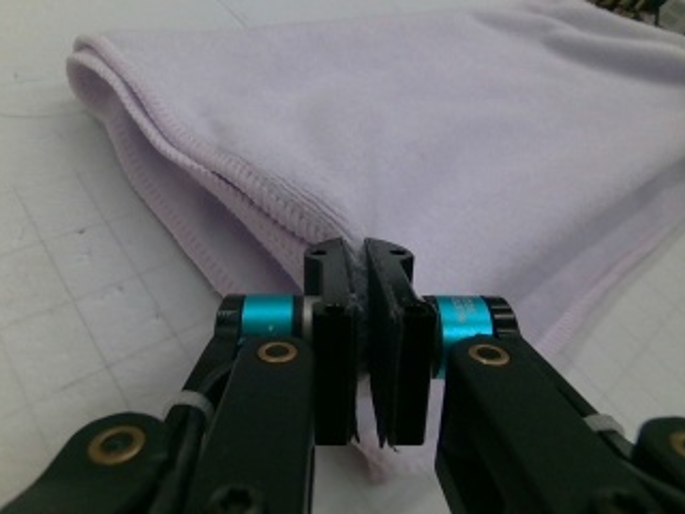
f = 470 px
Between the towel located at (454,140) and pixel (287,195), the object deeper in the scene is the towel located at (454,140).
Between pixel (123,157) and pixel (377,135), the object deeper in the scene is pixel (377,135).
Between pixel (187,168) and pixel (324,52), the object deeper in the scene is pixel (324,52).
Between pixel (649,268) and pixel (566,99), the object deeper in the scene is pixel (566,99).
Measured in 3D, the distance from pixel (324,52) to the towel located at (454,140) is 3 inches.
